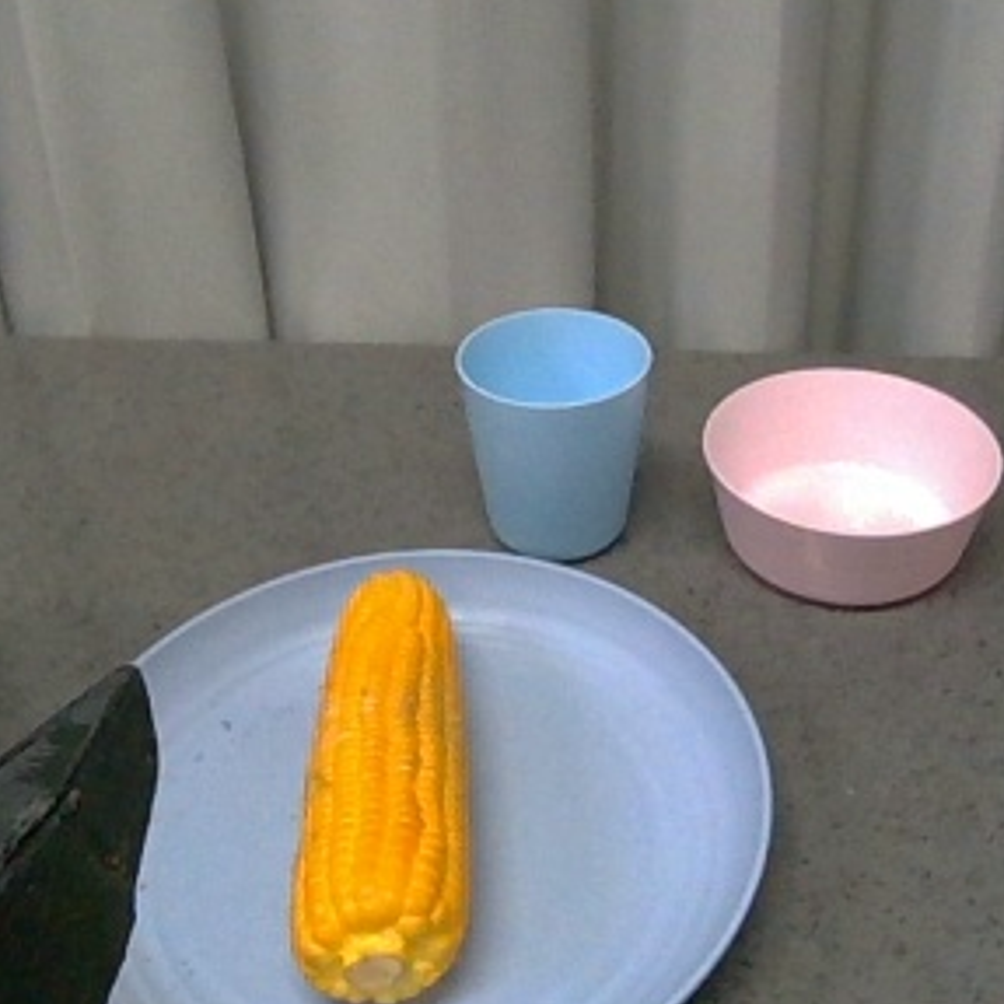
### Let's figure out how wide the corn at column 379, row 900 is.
0.047 meters

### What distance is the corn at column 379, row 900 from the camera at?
0.371 meters

